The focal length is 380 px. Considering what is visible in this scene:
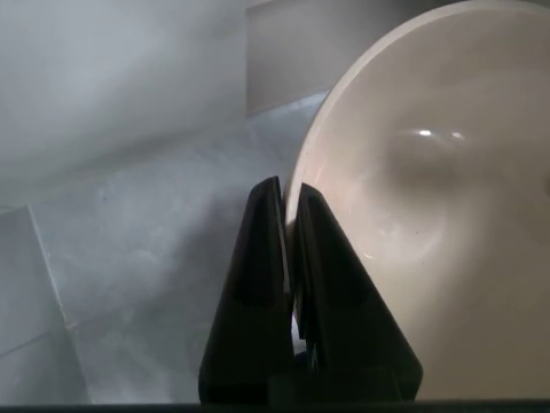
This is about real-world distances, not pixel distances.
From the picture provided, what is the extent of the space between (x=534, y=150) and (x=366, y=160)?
7.1 centimetres

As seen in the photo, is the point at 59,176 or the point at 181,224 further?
the point at 181,224

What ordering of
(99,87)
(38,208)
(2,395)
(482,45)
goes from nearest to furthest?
(482,45) → (99,87) → (2,395) → (38,208)

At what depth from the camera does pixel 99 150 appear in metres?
0.472

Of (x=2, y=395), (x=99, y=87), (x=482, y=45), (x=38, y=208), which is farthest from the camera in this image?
(x=38, y=208)

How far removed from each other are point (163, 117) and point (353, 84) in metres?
0.375

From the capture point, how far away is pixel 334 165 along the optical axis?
152mm

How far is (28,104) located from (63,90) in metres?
0.034

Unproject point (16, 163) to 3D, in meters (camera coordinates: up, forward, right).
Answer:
(0.049, 0.408, -0.294)

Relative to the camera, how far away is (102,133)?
0.425 m

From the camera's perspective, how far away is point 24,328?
561 mm

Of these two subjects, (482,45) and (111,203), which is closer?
(482,45)

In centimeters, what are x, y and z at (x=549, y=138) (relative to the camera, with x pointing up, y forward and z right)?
(2.8, 15.6, 11.2)

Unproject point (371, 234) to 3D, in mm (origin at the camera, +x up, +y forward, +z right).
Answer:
(-13, 167, 43)

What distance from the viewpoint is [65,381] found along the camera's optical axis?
0.615 m

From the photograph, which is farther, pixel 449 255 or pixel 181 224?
pixel 181 224

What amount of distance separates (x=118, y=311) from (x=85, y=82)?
493 mm

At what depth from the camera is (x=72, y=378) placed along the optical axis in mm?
635

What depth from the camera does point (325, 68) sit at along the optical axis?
59.8 centimetres

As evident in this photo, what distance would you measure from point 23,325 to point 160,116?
16.13 inches

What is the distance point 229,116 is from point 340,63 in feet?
0.679

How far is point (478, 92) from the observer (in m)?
0.153

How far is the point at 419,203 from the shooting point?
0.564 ft
